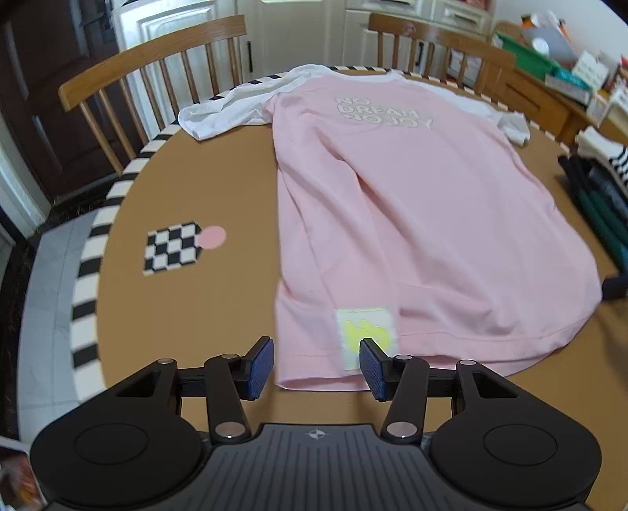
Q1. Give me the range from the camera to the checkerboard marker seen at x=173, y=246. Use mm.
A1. The checkerboard marker seen at x=173, y=246 sits about 256 mm away.

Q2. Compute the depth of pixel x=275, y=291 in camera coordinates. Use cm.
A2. About 23.5 cm from the camera.

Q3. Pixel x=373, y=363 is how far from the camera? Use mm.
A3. Close to 117 mm.

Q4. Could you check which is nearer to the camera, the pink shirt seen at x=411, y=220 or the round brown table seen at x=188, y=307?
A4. The round brown table, I think.

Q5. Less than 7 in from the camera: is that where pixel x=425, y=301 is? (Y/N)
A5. N

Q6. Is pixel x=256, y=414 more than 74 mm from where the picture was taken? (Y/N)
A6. Y

